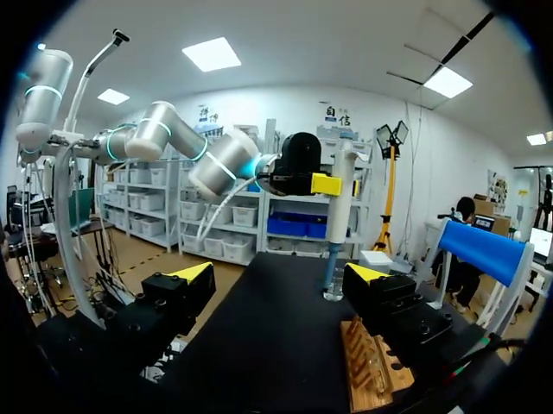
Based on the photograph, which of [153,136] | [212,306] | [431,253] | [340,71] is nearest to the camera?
[431,253]

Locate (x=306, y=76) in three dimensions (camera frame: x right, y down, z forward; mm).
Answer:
(368, -1762, 2112)

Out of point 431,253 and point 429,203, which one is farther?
point 429,203

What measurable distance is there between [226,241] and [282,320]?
1908mm

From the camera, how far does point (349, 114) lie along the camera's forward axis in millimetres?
2264

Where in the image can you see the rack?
(371,372)

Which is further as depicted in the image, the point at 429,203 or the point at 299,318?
the point at 429,203

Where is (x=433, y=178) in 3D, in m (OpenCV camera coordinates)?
(2.419, -0.354, 2.109)

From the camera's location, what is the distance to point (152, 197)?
7.760 feet

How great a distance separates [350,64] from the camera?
1653 millimetres

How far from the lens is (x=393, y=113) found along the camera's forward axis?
215.1cm

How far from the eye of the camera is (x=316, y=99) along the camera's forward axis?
231.5 cm

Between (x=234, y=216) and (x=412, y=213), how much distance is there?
2517mm

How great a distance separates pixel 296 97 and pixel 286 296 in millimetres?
2603

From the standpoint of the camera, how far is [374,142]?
178.8cm

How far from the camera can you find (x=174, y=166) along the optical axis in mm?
2338

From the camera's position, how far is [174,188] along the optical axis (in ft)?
7.604

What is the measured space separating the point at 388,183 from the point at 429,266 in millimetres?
2262

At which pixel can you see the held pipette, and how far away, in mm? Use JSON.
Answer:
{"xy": [341, 208], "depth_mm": 216}
